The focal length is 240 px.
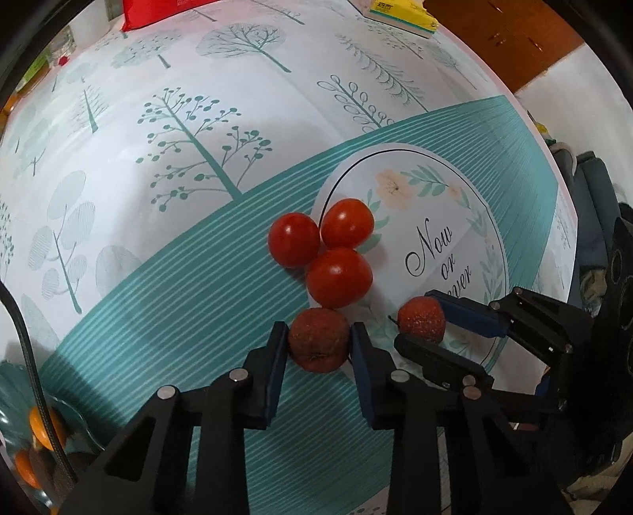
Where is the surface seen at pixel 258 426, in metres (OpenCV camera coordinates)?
(-0.018, 0.051, 0.065)

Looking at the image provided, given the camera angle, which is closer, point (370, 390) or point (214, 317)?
point (370, 390)

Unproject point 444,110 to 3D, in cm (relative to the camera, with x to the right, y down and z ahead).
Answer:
(14.3, -17.6, 20.1)

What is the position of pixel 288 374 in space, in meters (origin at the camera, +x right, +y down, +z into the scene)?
(-0.015, 0.058, 0.125)

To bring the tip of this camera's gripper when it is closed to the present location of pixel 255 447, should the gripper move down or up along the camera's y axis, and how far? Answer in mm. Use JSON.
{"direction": "down", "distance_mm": 70}

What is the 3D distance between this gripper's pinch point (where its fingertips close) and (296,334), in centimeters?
2.4

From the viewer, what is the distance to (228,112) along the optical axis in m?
0.137

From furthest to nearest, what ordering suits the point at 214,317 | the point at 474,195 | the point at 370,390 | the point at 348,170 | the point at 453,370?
the point at 474,195, the point at 348,170, the point at 214,317, the point at 453,370, the point at 370,390

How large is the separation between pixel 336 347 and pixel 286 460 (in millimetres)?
87

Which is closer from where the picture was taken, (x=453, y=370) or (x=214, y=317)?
(x=453, y=370)

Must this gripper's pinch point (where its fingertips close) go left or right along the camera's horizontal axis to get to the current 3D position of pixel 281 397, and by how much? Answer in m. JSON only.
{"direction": "left", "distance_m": 0.019}

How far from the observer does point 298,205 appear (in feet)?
0.460

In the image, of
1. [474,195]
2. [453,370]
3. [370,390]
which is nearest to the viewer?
[370,390]

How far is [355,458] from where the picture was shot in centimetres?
12.6

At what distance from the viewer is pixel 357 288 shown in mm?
110

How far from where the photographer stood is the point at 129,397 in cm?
9.7

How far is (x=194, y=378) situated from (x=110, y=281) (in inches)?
2.97

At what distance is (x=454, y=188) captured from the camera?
0.180 m

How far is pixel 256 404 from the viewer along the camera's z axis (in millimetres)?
68

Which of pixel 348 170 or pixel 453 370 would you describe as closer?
pixel 453 370

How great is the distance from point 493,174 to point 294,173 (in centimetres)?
23.0

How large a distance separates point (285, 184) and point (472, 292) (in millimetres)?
165

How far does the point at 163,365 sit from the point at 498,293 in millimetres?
266

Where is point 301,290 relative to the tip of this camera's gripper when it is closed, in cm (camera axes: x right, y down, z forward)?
(-0.7, -2.3, 0.3)

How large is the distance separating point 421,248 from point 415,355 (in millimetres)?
77

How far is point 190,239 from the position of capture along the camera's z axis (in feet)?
0.398

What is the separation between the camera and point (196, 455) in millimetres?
104
